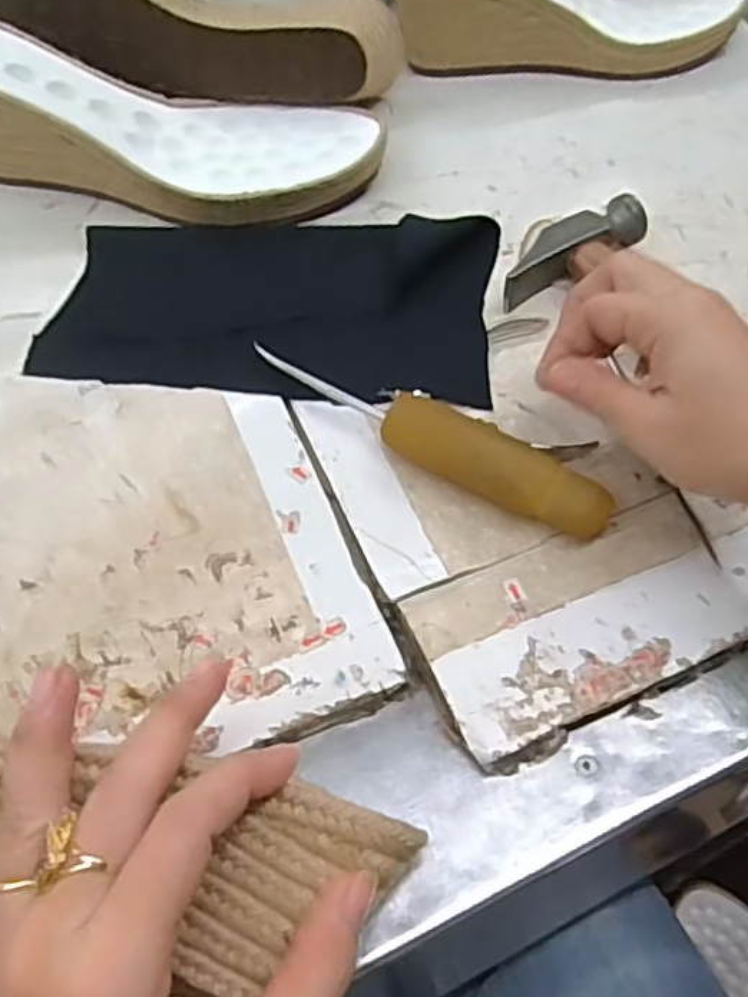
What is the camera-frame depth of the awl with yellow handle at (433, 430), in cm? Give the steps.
Edge pixels: (255, 352), (610, 523)
Real size parallel to the image plane ≈ 17.5 cm
Size in pixels = √((610 − 255)² + (523 − 352)²) = 394 px
Focal length ≈ 800 px
Depth = focal length × real size / size in pixels = 800 × 17.5 / 394 = 35.5 cm
